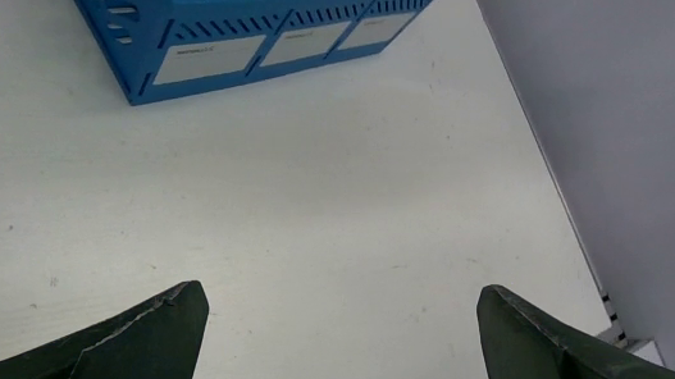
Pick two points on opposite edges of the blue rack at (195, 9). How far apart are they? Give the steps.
Actual size: about 31.8 cm
Opposite edges: (83, 15), (415, 15)
Size in the image = 415 - 83 = 332 px
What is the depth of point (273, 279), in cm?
43.1
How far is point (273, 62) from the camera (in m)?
0.469
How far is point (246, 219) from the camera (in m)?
0.436
